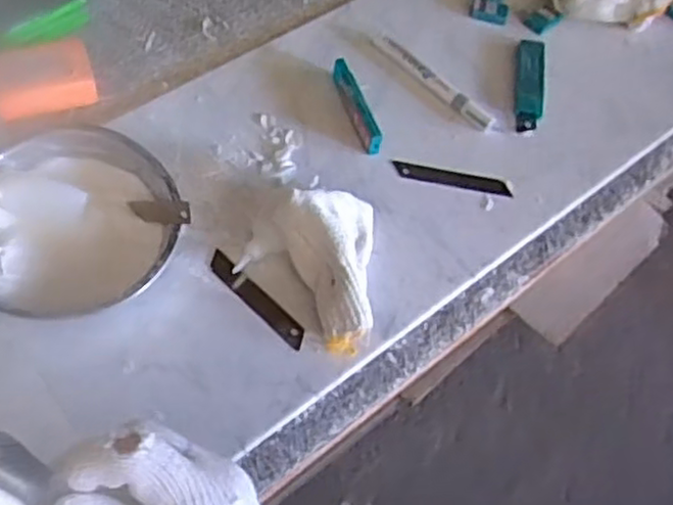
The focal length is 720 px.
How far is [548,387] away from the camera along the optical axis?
55.78 inches

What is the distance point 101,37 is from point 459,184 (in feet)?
1.189

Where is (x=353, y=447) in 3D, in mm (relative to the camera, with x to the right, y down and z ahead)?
(22, 346, 1298)

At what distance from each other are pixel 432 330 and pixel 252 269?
5.70 inches

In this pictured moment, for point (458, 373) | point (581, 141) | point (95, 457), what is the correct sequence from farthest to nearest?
1. point (458, 373)
2. point (581, 141)
3. point (95, 457)

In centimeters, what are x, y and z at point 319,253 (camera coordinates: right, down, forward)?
(-1.6, 0.0, 52.8)

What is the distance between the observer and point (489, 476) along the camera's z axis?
132.3 centimetres

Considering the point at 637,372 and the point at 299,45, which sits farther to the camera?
the point at 637,372

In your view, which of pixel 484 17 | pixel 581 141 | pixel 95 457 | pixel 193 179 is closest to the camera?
pixel 95 457

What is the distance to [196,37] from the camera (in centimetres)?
69.3

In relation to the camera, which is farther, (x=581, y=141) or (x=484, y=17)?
(x=484, y=17)

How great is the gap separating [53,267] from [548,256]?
0.396 m

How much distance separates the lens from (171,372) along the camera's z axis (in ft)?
1.621

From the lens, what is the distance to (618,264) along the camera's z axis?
1.410m

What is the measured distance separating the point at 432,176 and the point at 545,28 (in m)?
0.232

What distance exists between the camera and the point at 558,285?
1376 mm

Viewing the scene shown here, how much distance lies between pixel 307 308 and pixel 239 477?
22.9 cm

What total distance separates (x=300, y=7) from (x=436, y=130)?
0.673 ft

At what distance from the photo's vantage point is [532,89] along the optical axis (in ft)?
2.297

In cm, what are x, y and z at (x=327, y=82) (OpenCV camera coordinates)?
(-1.3, -15.8, 66.5)

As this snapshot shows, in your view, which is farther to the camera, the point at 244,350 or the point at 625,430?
the point at 625,430

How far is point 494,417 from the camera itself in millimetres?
1372

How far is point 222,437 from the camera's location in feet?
1.581
